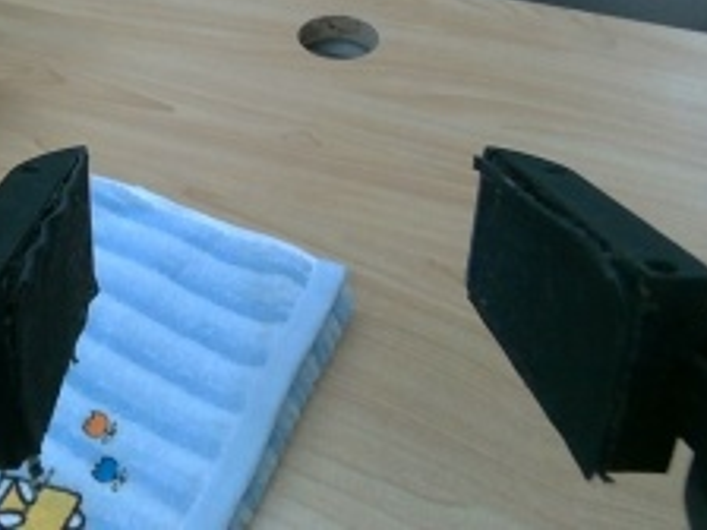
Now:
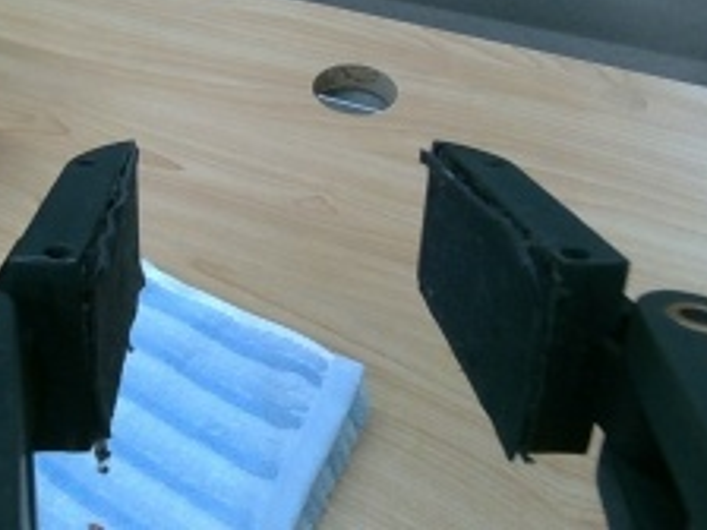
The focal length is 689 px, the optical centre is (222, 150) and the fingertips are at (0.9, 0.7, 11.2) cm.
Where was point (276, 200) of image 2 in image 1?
[263, 135]
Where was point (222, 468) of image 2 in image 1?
[214, 360]
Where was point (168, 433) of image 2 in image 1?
[164, 333]
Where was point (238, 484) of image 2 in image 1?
[230, 373]
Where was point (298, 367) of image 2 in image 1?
[284, 269]
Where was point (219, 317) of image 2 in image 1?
[210, 231]
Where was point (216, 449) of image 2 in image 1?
[207, 345]
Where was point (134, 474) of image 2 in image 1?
[132, 367]
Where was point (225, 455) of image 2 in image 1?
[216, 350]
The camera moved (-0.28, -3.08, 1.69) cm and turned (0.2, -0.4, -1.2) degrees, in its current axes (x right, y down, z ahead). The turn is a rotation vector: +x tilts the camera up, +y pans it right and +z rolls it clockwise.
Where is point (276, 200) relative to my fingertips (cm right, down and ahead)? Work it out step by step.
In image 1: (263, 135)
Lens distortion: small
Without the rotation = (263, 135) rotated by (-0.2, 0.4, 1.2) degrees = (268, 138)
Shift in y = 138 - 200 = -62 px
Pixels from centre = 138 - 150 = -12 px
Depth = (focal length * move down - pixels from centre * move ahead) / shift = (689 * (-3.08) - (-12) * 1.69) / (-62) = (-2122.12 - (-20.28)) / (-62) = -2101.84 / (-62) = 33.9 cm
Right of the camera = (x - centre x) * depth / focal length = (276 - 222) * 33.9 / 689 = 2.7 cm
Down from the camera = (y - centre y) * depth / focal length = (200 - 150) * 33.9 / 689 = 2.5 cm
Offset = (right, down, depth) - fingertips = (2.7, 2.5, 33.9) - (0.9, 0.7, 11.2) = (1.8, 1.8, 22.7) cm
Would closing now pinch that exact spot? no
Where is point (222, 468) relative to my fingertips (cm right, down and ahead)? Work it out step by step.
In image 1: (214, 360)
Lens distortion: small
Without the rotation = (214, 360) rotated by (-0.2, 0.4, 1.2) degrees = (214, 362)
Shift in y = 362 - 468 = -106 px
Pixels from centre = 362 - 150 = 212 px
Depth = (focal length * move down - pixels from centre * move ahead) / shift = (689 * (-3.08) - 212 * 1.69) / (-106) = (-2122.12 - 358.28) / (-106) = -2480.4 / (-106) = 23.4 cm
Right of the camera = (x - centre x) * depth / focal length = (222 - 222) * 23.4 / 689 = 0.0 cm
Down from the camera = (y - centre y) * depth / focal length = (468 - 150) * 23.4 / 689 = 10.8 cm
Offset = (right, down, depth) - fingertips = (0.0, 10.8, 23.4) - (0.9, 0.7, 11.2) = (-0.9, 10.1, 12.2) cm
Would closing now pinch that exact spot? no
